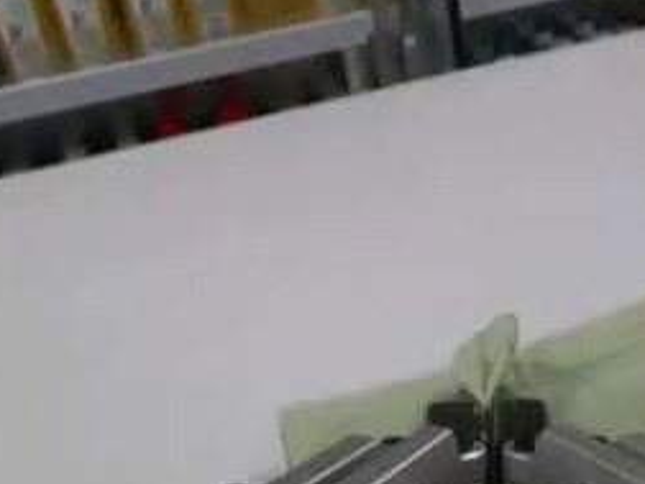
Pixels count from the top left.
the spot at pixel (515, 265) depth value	343 mm
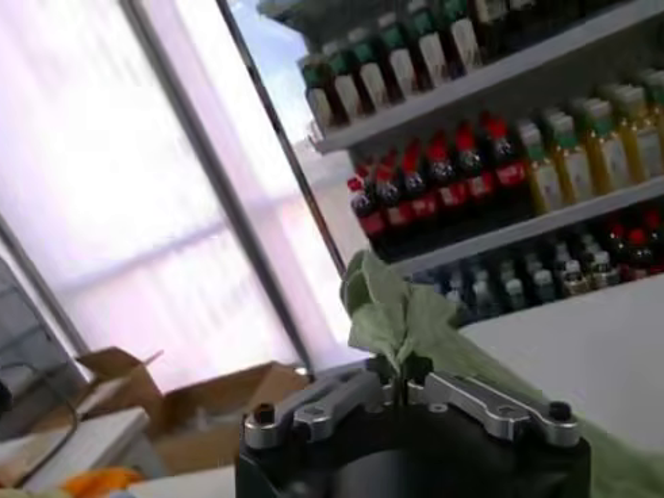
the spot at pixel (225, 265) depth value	2089 mm
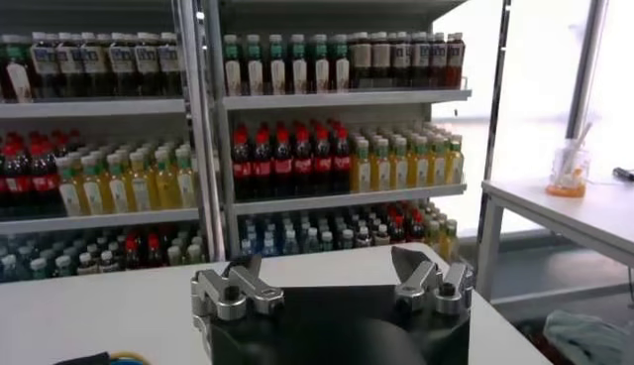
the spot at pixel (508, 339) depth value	418 mm
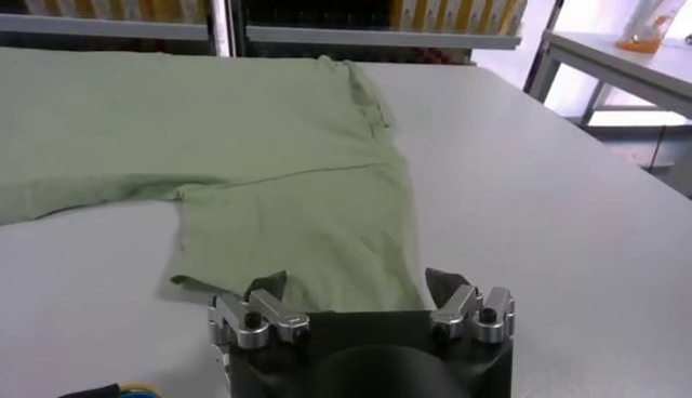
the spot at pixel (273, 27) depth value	1007 mm
